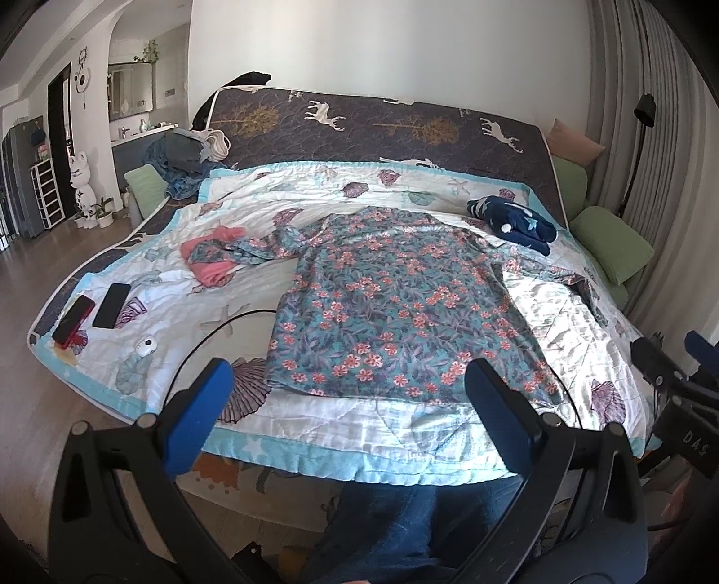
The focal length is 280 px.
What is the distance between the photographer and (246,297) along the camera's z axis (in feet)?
1.673

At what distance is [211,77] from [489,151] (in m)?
1.729

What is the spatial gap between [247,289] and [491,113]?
5.134 feet

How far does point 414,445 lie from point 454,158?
1.246 m

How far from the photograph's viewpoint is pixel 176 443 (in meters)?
0.060

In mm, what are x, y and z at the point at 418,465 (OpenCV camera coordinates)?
(73, 187, 233)

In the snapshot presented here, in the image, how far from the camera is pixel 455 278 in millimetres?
481

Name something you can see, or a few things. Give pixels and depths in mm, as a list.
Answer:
- quilt (360, 431): 257 mm

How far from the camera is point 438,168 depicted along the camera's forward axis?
1.087m

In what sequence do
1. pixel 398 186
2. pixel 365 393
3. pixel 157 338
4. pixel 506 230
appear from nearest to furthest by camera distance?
1. pixel 365 393
2. pixel 157 338
3. pixel 506 230
4. pixel 398 186

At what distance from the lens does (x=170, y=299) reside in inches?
21.72

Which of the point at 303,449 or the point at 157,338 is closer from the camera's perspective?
the point at 303,449

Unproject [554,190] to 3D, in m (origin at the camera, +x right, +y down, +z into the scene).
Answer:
(1.061, -0.478, 1.064)

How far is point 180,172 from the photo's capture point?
39.42 inches

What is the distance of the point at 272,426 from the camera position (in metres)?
0.262

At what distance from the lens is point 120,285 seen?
0.553m

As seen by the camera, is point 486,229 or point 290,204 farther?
point 290,204

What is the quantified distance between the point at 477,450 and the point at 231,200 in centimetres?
102.4
